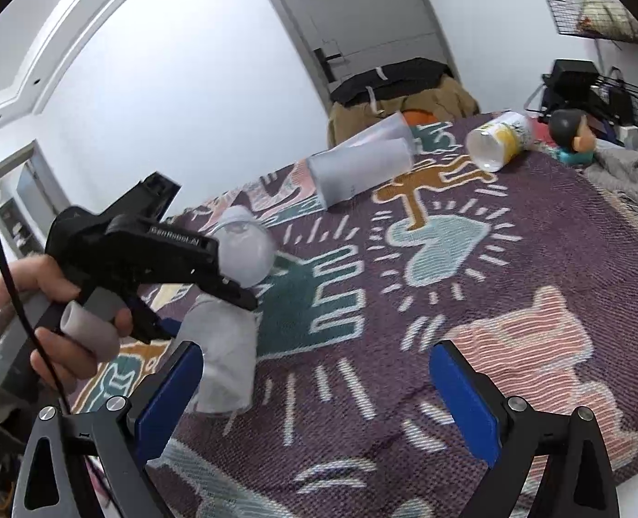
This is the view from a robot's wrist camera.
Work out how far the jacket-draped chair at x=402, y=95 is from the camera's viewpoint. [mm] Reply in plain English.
The camera sees the jacket-draped chair at x=402, y=95 at a depth of 903 millimetres.
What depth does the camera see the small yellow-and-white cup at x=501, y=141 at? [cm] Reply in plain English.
Looking through the camera, the small yellow-and-white cup at x=501, y=141 is about 28.0 centimetres away.
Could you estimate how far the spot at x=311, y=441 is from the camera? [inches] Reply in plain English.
The distance from the camera to the spot at x=311, y=441 is 6.2 inches.
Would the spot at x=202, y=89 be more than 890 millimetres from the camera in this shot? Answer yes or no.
yes
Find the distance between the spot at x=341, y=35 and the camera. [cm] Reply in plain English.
The spot at x=341, y=35 appears at a camera distance of 126.9 centimetres.
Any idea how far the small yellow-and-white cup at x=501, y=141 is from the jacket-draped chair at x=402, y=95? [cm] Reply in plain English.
The segment joining the small yellow-and-white cup at x=501, y=141 and the jacket-draped chair at x=402, y=95 has a length of 78.1 centimetres.
